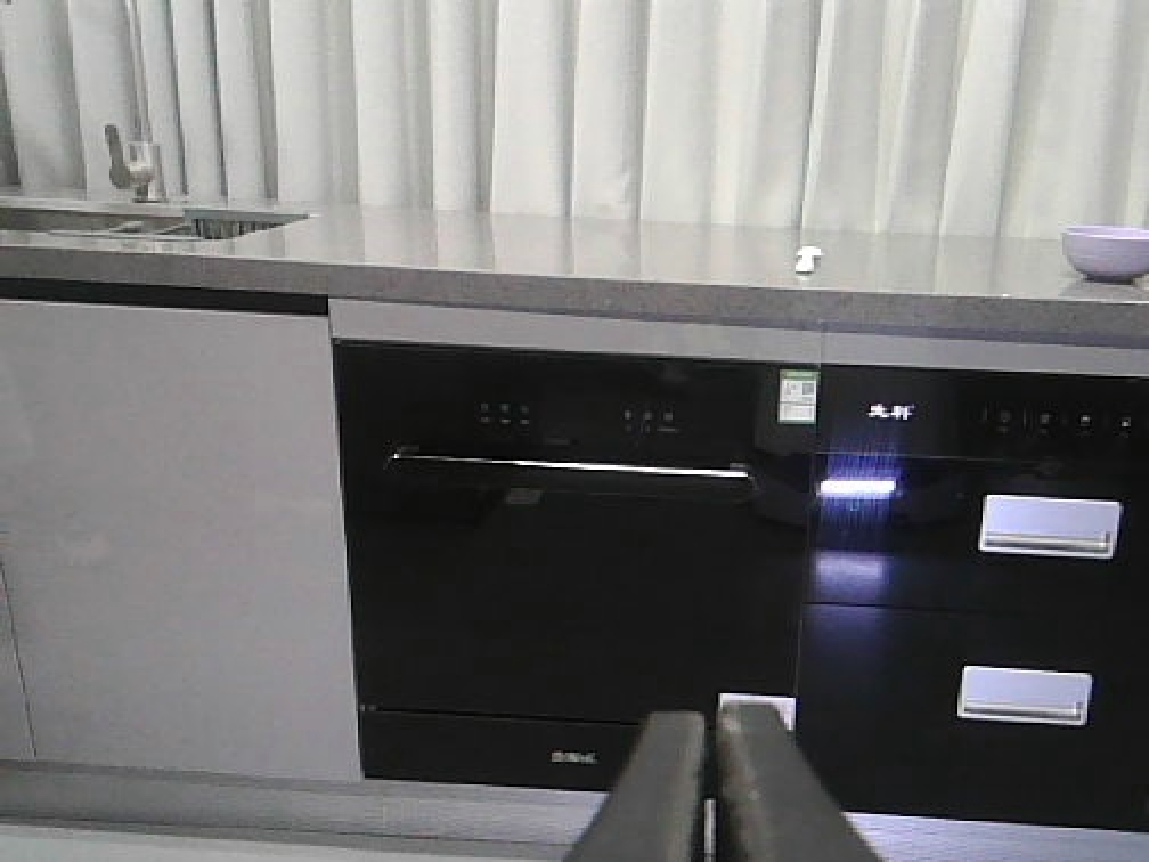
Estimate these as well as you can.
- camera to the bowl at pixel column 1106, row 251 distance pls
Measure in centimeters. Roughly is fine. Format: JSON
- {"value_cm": 137}
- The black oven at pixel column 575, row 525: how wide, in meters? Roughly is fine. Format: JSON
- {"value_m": 0.57}
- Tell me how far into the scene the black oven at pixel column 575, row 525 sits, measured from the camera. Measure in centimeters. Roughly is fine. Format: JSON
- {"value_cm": 141}
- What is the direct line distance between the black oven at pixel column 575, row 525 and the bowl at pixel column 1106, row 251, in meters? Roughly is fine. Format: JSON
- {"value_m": 0.72}
